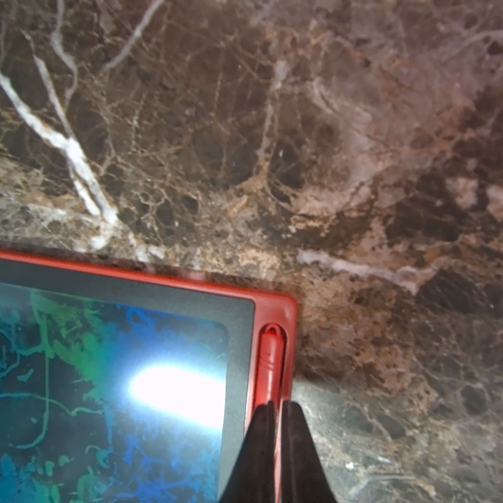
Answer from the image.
How far above or below the gripper's pointing line is the red stylus at column 269, row 361 in the wrist camera image? Use a full sentence.
Aligning the fingers with the red stylus at column 269, row 361, as seen in the wrist camera, takes a vertical move of 9 millimeters up.

Side offset from my fingertips to the red stylus at column 269, row 361? Use a full sentence.
The arm's lateral step to align the jaws with the red stylus at column 269, row 361 is 2 millimeters to the left.

Would the red stylus at column 269, row 361 remain out ahead of the end effector after it moves 30 millimeters forward? Answer yes or no.
no

